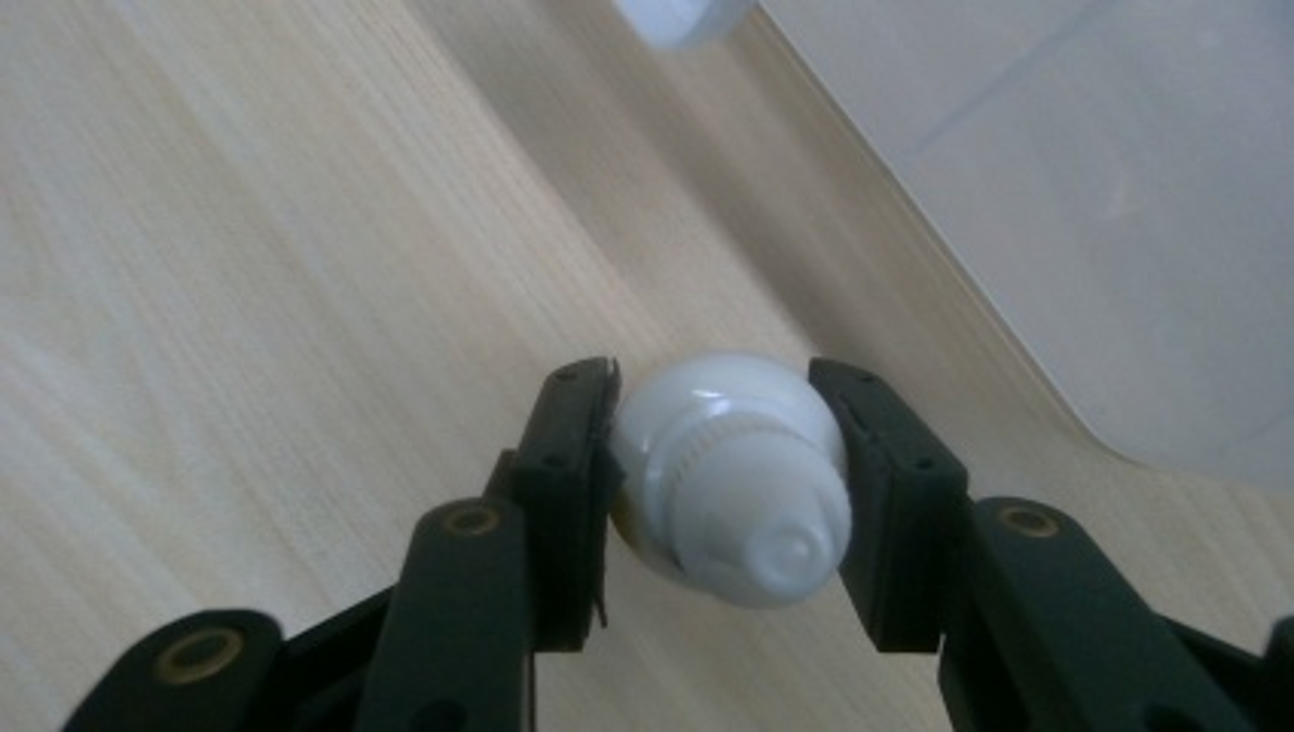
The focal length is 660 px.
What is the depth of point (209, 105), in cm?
13.0
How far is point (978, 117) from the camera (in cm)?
13.4
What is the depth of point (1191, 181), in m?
0.136
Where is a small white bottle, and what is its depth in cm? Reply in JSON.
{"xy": [724, 434], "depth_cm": 7.6}
